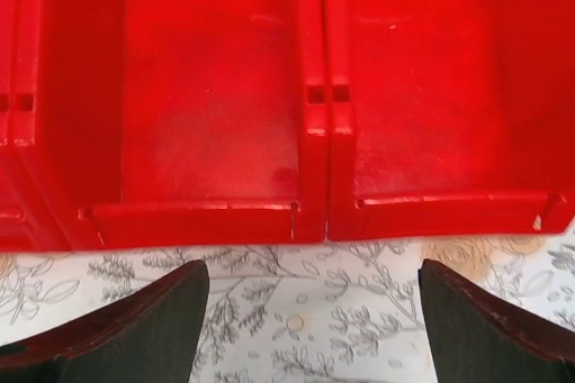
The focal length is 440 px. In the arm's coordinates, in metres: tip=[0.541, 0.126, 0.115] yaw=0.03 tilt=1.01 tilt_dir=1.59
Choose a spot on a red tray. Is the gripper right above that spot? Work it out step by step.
Red tray: at (162, 92)
Going straight down, the gripper lands at: (311, 274)
Error right in the picture ≈ -0.085 m
Error up in the picture ≈ 0.102 m
Picture right, in the arm's axes = (cos(yaw), sin(yaw)) = (cos(0.03), sin(0.03)) = (1.000, 0.030)
Picture up, in the arm's axes = (-sin(yaw), cos(yaw)) = (-0.030, 1.000)
Move = error right · picture right + error up · picture up = -0.085 · (1.000, 0.030) + 0.102 · (-0.030, 1.000) = (-0.088, 0.099) m
New position = tip + move = (0.541, 0.126) + (-0.088, 0.099) = (0.453, 0.225) m
Length of the move = √((-0.088)² + 0.099²) = 0.132 m
Lined up (within 0.02 m)? 0.132 ≥ 0.02, so no
